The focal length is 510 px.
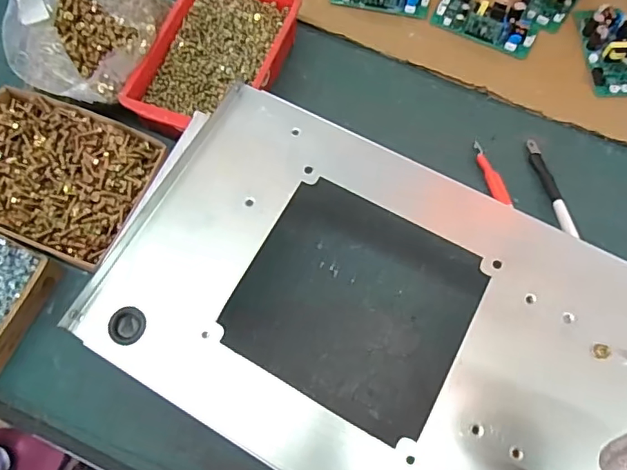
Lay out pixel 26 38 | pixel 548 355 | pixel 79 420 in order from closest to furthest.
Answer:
pixel 548 355, pixel 79 420, pixel 26 38

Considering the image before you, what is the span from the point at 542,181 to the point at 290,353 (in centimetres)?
30.8

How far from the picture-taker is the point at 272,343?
1.603 ft

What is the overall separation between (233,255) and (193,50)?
0.296 m

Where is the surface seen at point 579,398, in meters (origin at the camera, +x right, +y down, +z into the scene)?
(0.167, 0.102, 0.335)

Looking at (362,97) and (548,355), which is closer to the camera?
(548,355)

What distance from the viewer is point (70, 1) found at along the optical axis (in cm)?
55.3

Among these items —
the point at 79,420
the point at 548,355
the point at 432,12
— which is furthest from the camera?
the point at 432,12

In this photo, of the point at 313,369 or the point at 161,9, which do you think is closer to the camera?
the point at 313,369

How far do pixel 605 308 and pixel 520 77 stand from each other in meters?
0.326

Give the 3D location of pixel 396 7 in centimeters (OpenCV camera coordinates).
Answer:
(9.9, -27.3, 60.1)

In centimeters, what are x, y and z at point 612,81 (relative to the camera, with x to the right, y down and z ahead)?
(33.1, -17.0, 56.7)

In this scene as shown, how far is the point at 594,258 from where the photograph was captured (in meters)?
0.357

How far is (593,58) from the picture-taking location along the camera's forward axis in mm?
574

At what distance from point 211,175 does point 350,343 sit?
0.219 m

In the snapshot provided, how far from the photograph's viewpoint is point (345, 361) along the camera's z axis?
0.489 meters

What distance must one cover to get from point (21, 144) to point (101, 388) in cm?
26.8

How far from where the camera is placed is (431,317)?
0.494 meters

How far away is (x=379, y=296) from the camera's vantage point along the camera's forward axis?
50.8cm

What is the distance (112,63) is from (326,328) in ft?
1.141

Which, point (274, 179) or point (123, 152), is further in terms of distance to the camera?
point (123, 152)

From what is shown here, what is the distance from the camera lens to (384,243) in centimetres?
52.0

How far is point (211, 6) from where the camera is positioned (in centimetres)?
56.6
